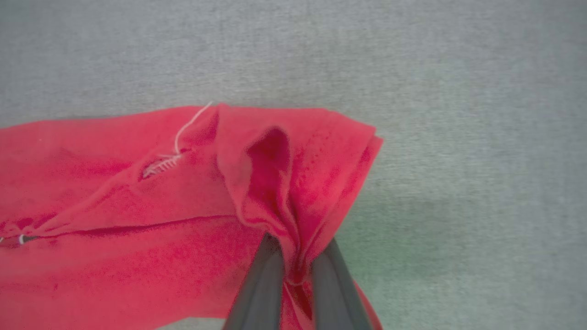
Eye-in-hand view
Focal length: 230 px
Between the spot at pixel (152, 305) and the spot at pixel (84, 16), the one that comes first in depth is the spot at pixel (152, 305).
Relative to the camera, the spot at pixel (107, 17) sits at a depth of 152 mm.
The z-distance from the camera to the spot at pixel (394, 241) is 125 mm.
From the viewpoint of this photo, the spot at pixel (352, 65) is 134 mm away.
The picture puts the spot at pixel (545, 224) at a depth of 119 mm.
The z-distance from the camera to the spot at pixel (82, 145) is 130 mm.
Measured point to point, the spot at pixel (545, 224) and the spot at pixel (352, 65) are 139 mm apart.
